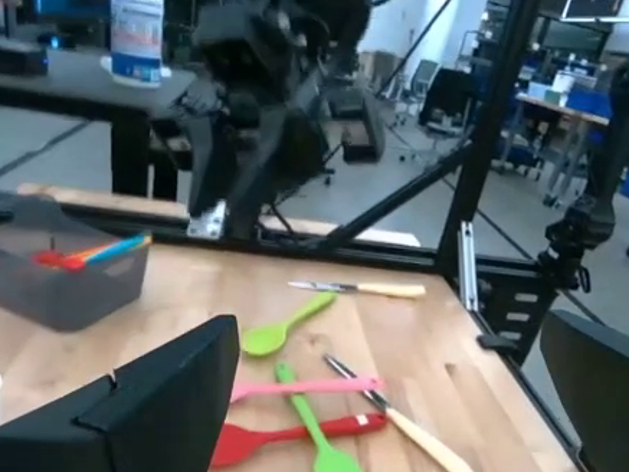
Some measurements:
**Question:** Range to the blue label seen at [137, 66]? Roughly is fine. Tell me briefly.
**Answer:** The camera is 108 centimeters from the blue label seen at [137, 66].

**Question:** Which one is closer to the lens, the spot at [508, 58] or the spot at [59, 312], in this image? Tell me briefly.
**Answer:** Going with the spot at [59, 312].

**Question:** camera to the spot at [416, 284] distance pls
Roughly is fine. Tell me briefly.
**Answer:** 76 centimeters.

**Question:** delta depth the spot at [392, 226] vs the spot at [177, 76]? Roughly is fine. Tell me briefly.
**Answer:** 181 centimeters.

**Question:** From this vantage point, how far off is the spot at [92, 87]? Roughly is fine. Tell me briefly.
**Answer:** Depth: 103 centimeters.

